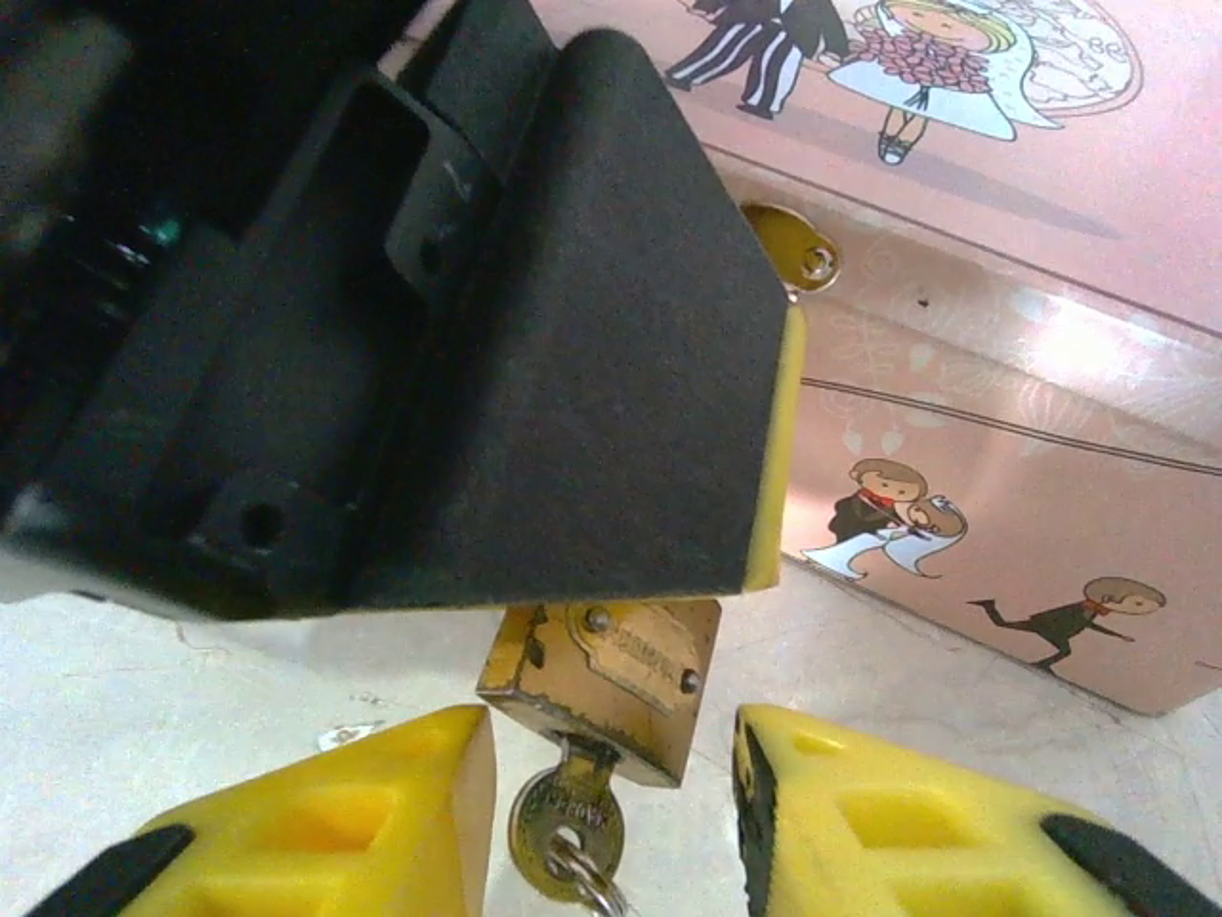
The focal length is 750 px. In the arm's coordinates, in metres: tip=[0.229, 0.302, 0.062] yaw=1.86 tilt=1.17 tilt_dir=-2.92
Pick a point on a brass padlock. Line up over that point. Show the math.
Brass padlock: pixel (602, 673)
Spot straight below the gripper: (614, 744)
Gap right in the image ≈ -0.003 m
Gap up in the image ≈ 0.004 m
Image right, in the arm's axes = (cos(yaw), sin(yaw)) = (cos(1.86), sin(1.86)) = (-0.285, 0.958)
Image up, in the arm's axes = (-sin(yaw), cos(yaw)) = (-0.958, -0.285)
Move = gap right × image right + gap up × image up = -0.003 × (-0.285, 0.958) + 0.004 × (-0.958, -0.285) = (-0.003, -0.004) m
Target = tip + move = (0.229, 0.302) + (-0.003, -0.004) = (0.226, 0.298) m
Length of the move = √((-0.003)² + (-0.004)²) = 0.005 m
Lined up before moving (within 0.02 m)? 0.005 < 0.02, so yes
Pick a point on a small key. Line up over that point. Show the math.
Small key: pixel (558, 833)
Spot straight below the gripper: (614, 744)
Gap right in the image ≈ -0.006 m
Gap up in the image ≈ -0.009 m
Image right, in the arm's axes = (cos(yaw), sin(yaw)) = (cos(1.86), sin(1.86)) = (-0.285, 0.958)
Image up, in the arm's axes = (-sin(yaw), cos(yaw)) = (-0.958, -0.285)
Move = gap right × image right + gap up × image up = -0.006 × (-0.285, 0.958) + (-0.009) × (-0.958, -0.285) = (0.010, -0.003) m
Target = tip + move = (0.229, 0.302) + (0.010, -0.003) = (0.239, 0.299) m
Length of the move = √(0.010² + (-0.003)²) = 0.010 m
Lined up before moving (within 0.02 m)? 0.010 < 0.02, so yes
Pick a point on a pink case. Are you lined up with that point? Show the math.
Pink case: pixel (993, 383)
Spot straight below the gripper: (614, 744)
Gap right in the image ≈ 0.063 m
Gap up in the image ≈ 0.058 m
Image right, in the arm's axes = (cos(yaw), sin(yaw)) = (cos(1.86), sin(1.86)) = (-0.285, 0.958)
Image up, in the arm's axes = (-sin(yaw), cos(yaw)) = (-0.958, -0.285)
Move = gap right × image right + gap up × image up = 0.063 × (-0.285, 0.958) + 0.058 × (-0.958, -0.285) = (-0.074, 0.044) m
Target = tip + move = (0.229, 0.302) + (-0.074, 0.044) = (0.155, 0.346) m
Length of the move = √((-0.074)² + 0.044²) = 0.086 m
Lined up (within 0.02 m)? 0.086 ≥ 0.02, so no
